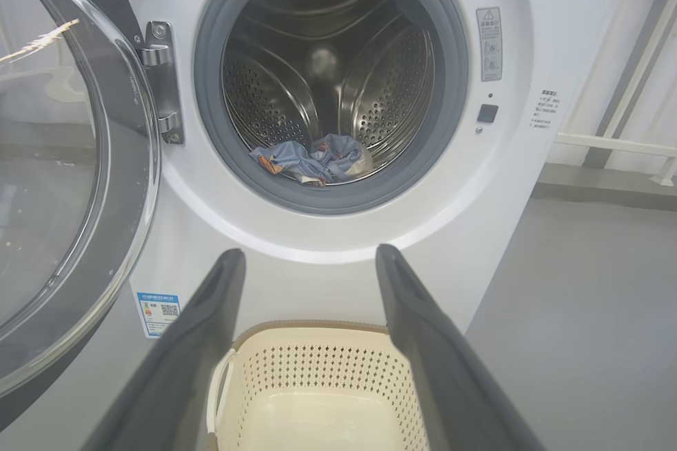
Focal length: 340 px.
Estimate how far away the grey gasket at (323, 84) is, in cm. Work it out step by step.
Physical size ~ 32.6 cm
Endpoints: (194, 84), (465, 84)
Size in the image = 465 - 194 = 271 px
Depth = focal length * physical size / size in the image = 340 * 32.6 / 271 = 40.9 cm
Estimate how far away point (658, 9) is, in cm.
115.3
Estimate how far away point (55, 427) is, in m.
0.475
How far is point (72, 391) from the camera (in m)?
0.522
